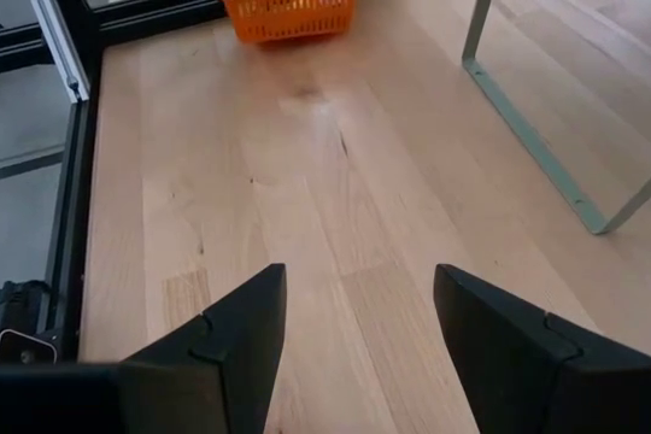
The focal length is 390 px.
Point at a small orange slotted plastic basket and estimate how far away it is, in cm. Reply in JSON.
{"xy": [270, 19], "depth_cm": 40.4}
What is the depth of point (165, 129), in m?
0.391
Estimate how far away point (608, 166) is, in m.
0.310
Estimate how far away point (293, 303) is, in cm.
26.9
